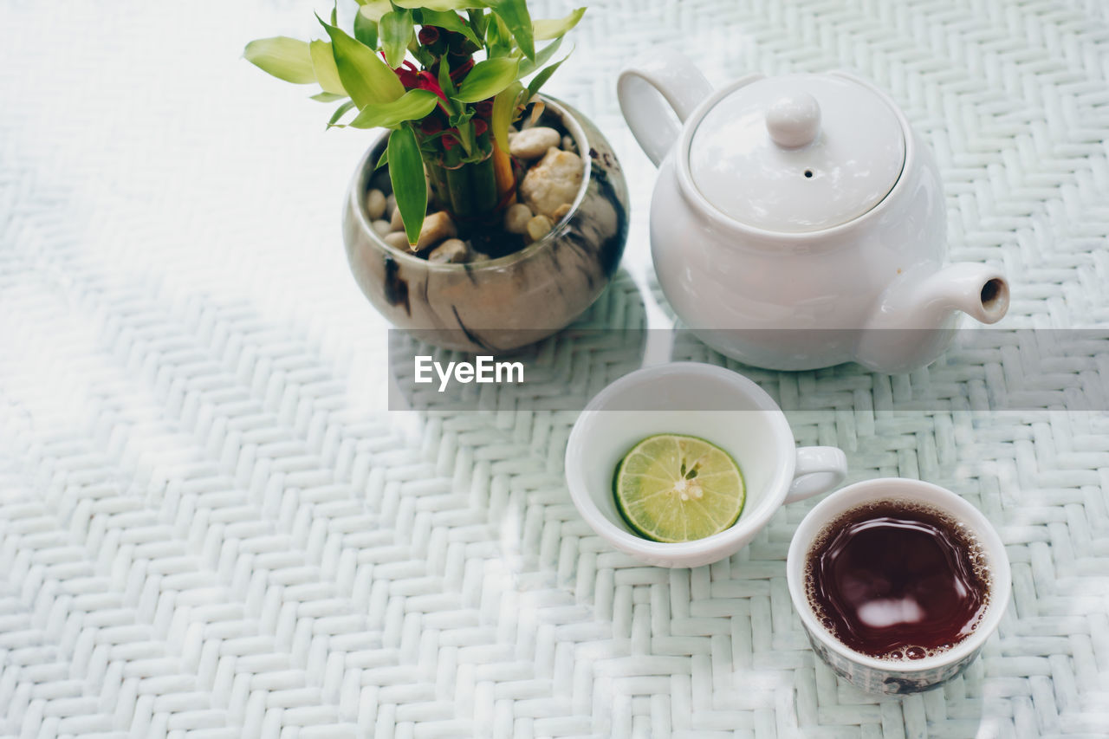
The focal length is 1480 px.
| depth offset point (128, 264) relative to the cup of dark tea near (898, 584) | 0.141 metres. |
| the white ceramic teapot near (800, 221) distance from viewpoint | 0.490 metres. |
| the white pebble in pot near (553, 182) distance from lens | 0.544 metres. |
| the lime slice near (677, 489) z distance from camera | 0.521 metres. |
| larger camera distance point (79, 71) or point (797, 394) | Point (79, 71). |
| the teapot lid near (797, 152) depth (from camera) | 0.492 metres. |
| measured distance the white pebble in pot near (553, 182) to the lime slice near (677, 489) | 0.121 metres. |
